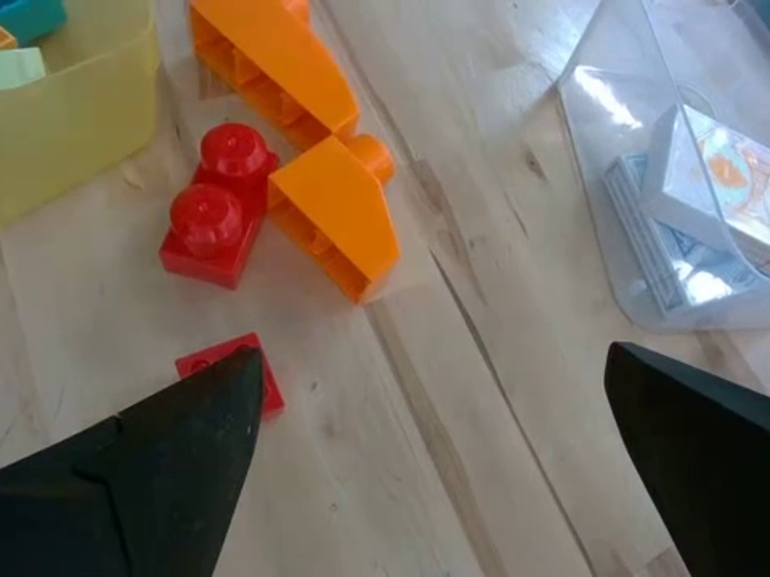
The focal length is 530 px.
* **the loose red bricks located at (x=218, y=204) approach depth from fingertips:** 105 millimeters
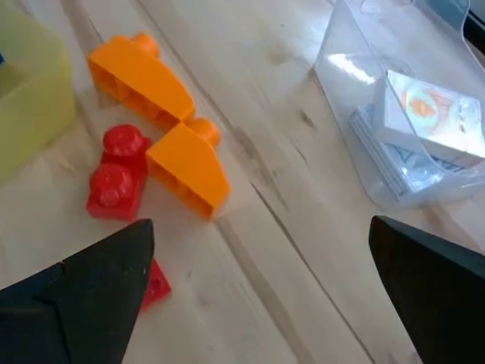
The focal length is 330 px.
* **the card pack located at (x=430, y=115) approach depth from fingertips:** 185 millimeters
